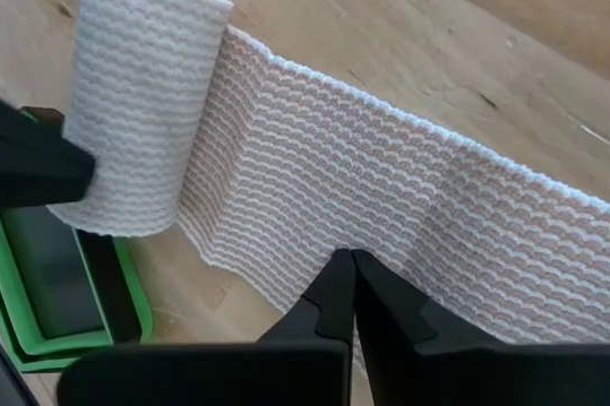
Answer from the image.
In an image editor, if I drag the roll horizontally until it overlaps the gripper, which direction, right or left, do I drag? Right.
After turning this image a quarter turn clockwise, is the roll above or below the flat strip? Above.
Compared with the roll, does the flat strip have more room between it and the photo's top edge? Yes.
